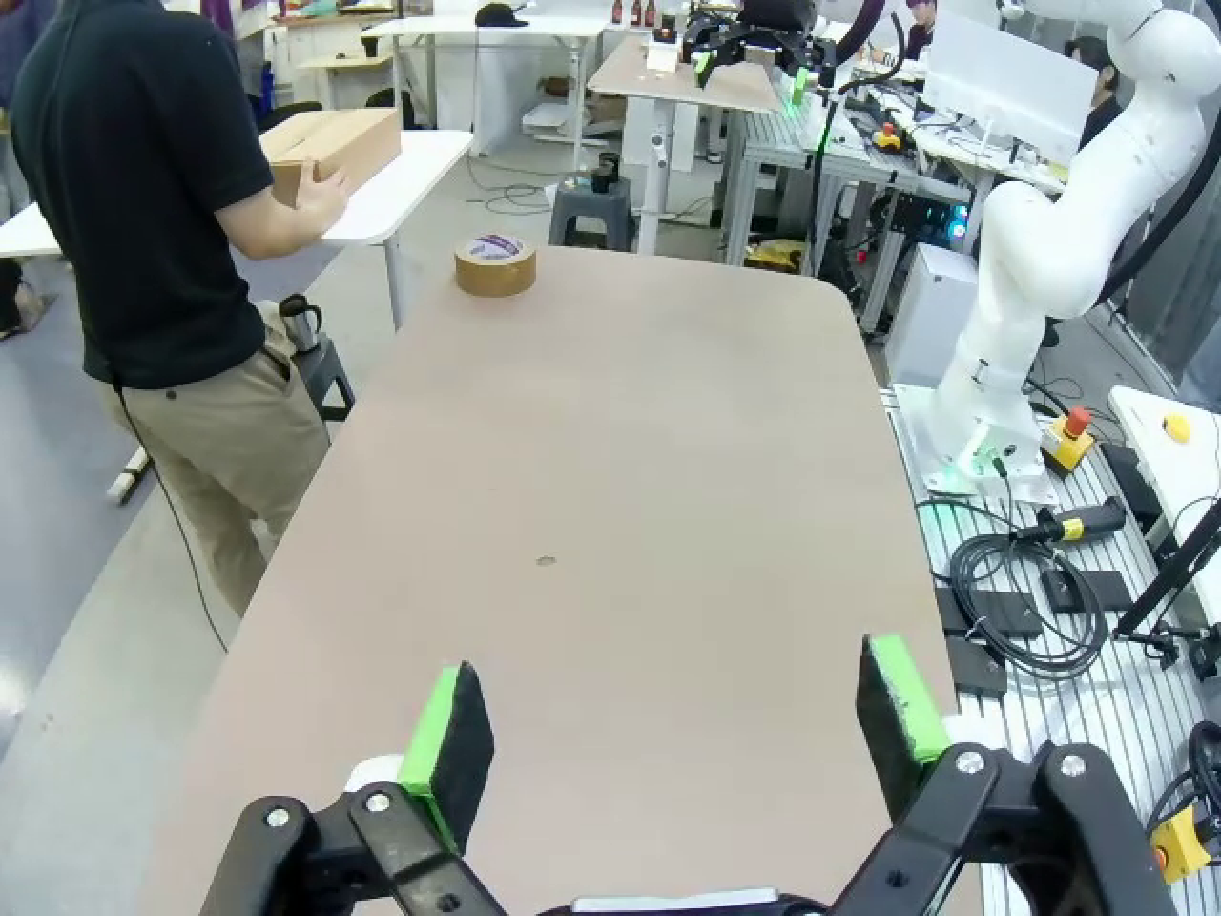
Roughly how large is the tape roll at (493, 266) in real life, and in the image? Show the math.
Real size ~ 10.4 cm
Opposite edges: (456, 266), (535, 266)
Size in the image = 535 - 456 = 79 px
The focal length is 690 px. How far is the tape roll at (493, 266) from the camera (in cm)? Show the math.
Depth = focal length * real size / size in the image = 690 * 10.4 / 79 = 90.8 cm
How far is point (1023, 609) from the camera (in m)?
0.740
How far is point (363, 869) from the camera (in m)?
0.088
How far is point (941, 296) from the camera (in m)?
2.029
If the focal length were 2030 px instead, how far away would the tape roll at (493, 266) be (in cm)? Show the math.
Depth = focal length * real size / size in the image = 2030 * 10.4 / 79 = 267.2 cm
